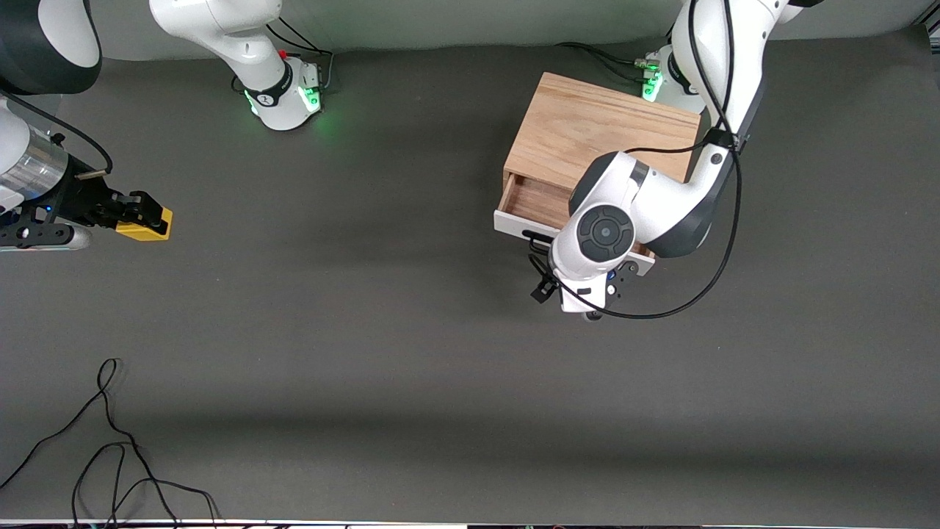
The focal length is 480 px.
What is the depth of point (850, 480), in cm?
92.1
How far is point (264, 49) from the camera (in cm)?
107.0
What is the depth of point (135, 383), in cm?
104.7
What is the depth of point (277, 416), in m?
1.006
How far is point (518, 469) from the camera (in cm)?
95.9
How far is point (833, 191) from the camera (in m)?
1.135
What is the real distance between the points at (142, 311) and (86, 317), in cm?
13.3
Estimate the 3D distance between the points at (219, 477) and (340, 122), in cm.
87.8
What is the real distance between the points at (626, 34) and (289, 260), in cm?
107.8
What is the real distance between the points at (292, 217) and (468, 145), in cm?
47.3
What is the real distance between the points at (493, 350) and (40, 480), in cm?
98.0
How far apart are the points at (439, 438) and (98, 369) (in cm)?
78.0
